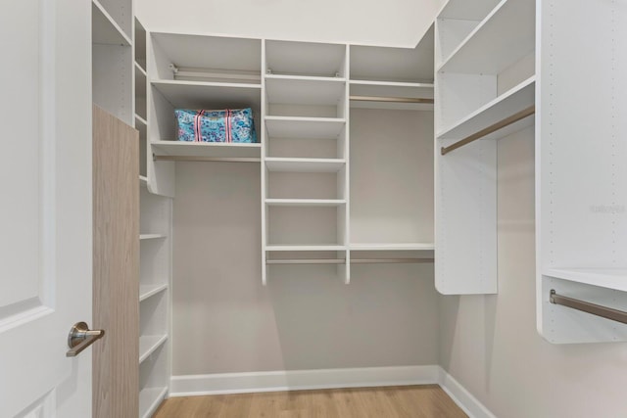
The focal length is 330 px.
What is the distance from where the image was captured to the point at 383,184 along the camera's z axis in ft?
8.16

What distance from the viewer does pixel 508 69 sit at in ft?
5.76

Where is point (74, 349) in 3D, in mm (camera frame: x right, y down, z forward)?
(-543, 321, 761)

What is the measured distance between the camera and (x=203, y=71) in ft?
7.64

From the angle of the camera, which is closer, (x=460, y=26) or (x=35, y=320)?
(x=35, y=320)

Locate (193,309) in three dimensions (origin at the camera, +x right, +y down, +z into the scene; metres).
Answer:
(-0.85, 0.72, 2.38)

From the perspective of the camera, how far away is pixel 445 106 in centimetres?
186

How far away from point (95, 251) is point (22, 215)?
600 millimetres

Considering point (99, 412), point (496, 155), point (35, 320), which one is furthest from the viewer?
point (496, 155)

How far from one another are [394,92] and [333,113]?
1.46ft

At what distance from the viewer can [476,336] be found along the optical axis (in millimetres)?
2049

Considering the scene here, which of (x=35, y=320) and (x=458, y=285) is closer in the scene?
(x=35, y=320)

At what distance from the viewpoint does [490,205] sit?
1.87 meters

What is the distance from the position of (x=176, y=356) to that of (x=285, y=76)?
2031 millimetres

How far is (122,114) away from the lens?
1650 mm

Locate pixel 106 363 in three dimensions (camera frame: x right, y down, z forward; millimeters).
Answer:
(-782, 584, 1262)

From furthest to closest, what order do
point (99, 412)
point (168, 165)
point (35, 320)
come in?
point (168, 165), point (99, 412), point (35, 320)

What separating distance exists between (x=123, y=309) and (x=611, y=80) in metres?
1.99

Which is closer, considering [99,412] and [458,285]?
[99,412]

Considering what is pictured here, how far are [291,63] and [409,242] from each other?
59.5 inches

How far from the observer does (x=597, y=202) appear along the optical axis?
1.09m

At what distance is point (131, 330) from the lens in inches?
58.9

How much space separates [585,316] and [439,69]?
1357mm
